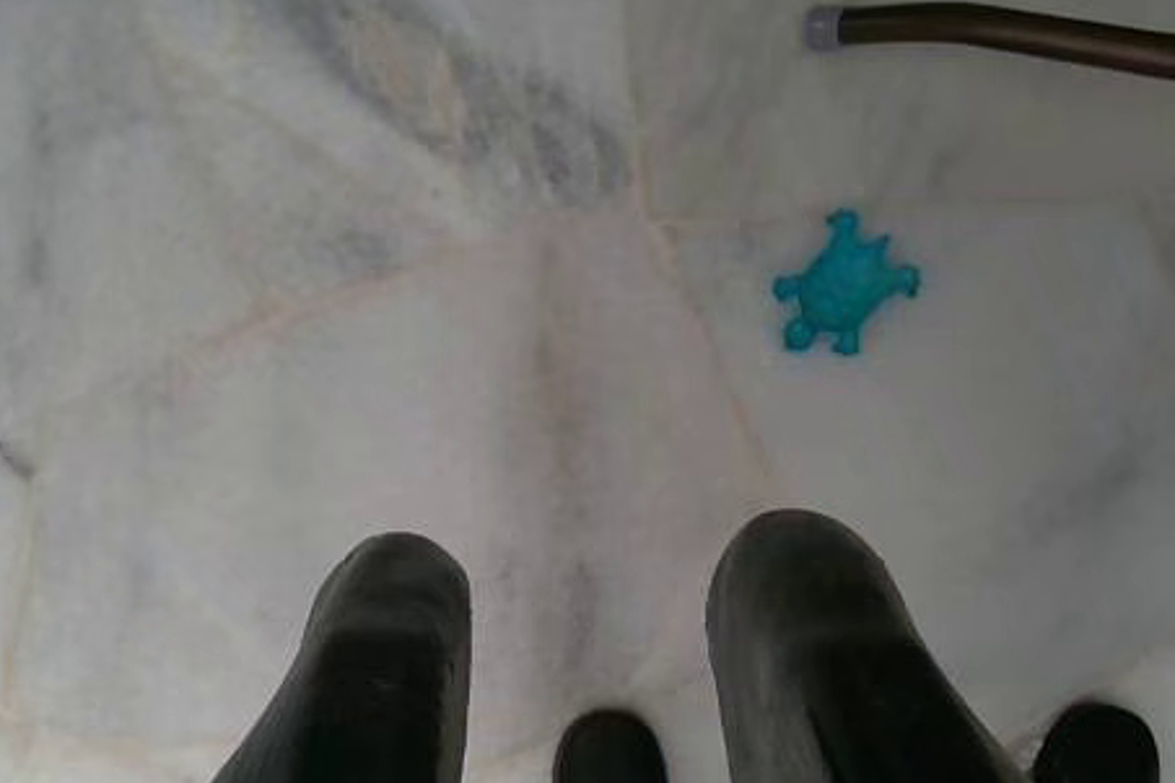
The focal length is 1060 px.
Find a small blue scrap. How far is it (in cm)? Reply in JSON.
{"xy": [849, 278], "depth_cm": 64.7}
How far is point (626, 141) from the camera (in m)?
0.67
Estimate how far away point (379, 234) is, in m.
0.67
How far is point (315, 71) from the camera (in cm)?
67.2
